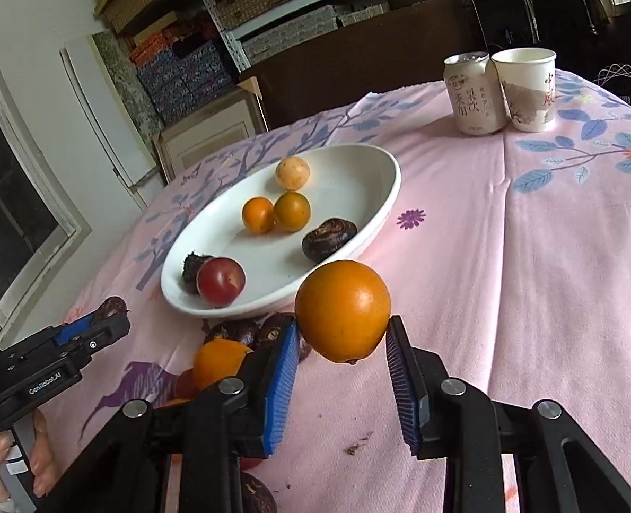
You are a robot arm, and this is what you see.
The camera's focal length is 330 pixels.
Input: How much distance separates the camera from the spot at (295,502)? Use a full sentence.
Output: The distance from the camera to the spot at (295,502) is 0.139 m.
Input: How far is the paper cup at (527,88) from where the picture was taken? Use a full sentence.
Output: The estimated depth of the paper cup at (527,88) from the camera is 0.244 m.
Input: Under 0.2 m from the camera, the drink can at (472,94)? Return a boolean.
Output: false
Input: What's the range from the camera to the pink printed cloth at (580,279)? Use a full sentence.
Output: The camera sees the pink printed cloth at (580,279) at a depth of 0.147 m.
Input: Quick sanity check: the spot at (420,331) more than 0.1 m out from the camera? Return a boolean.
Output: true
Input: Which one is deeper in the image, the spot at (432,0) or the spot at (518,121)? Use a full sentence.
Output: Looking at the spot at (518,121) and the spot at (432,0), the one further back is the spot at (432,0).
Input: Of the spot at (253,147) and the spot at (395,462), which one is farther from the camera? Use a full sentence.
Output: Of the spot at (395,462) and the spot at (253,147), the more remote from the camera is the spot at (253,147).
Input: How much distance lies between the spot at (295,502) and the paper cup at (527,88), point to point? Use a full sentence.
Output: In the real scene, the spot at (295,502) and the paper cup at (527,88) are separated by 0.388 m, point to point.
